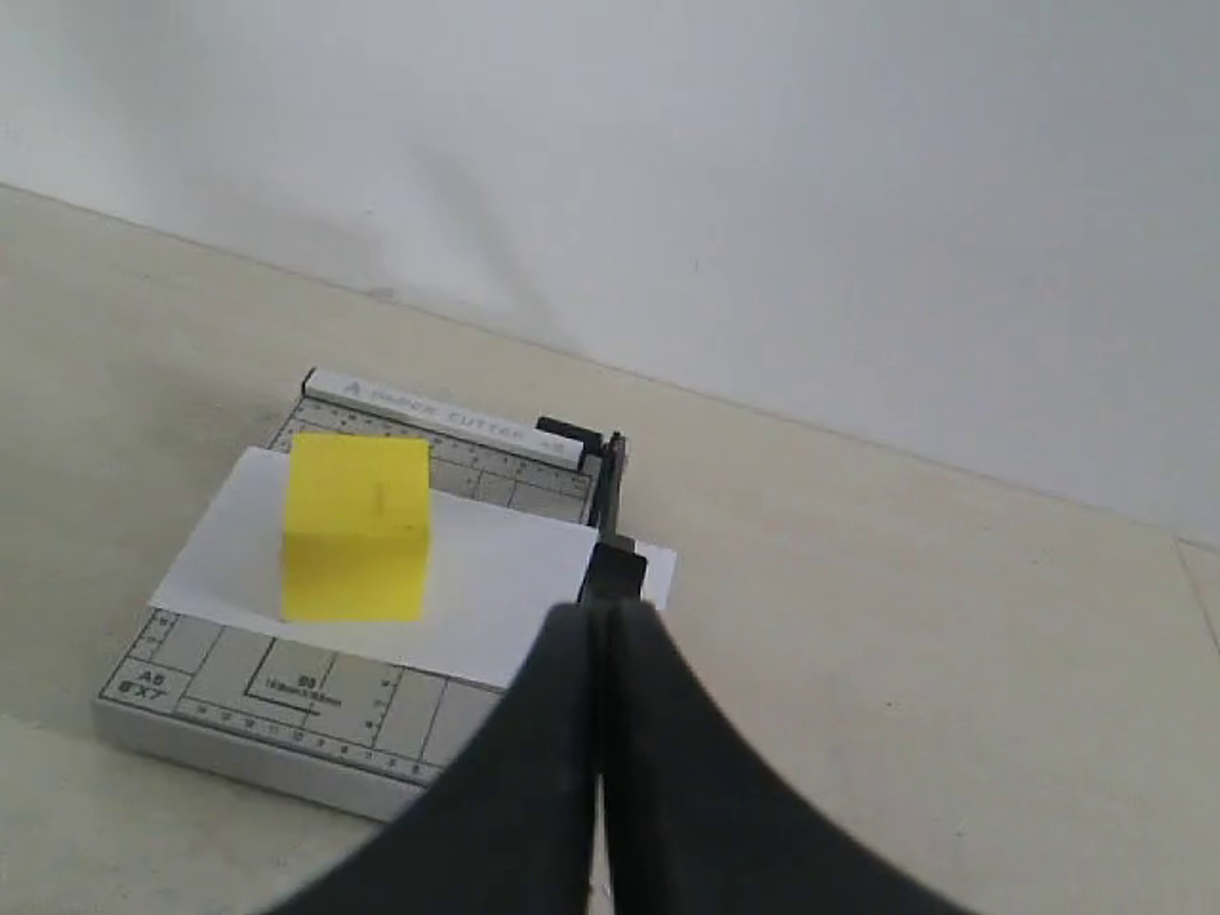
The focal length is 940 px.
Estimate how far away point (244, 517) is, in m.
0.466
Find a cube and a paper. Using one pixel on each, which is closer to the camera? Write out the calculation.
Cube: at (357, 525), depth ~ 39.8 cm
Paper: at (506, 582), depth ~ 46.6 cm
Compare the depths: 39.8 < 46.6
Answer: cube
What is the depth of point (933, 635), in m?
0.545
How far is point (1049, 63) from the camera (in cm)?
49.7
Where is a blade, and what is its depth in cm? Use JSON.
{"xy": [610, 500], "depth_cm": 51.0}
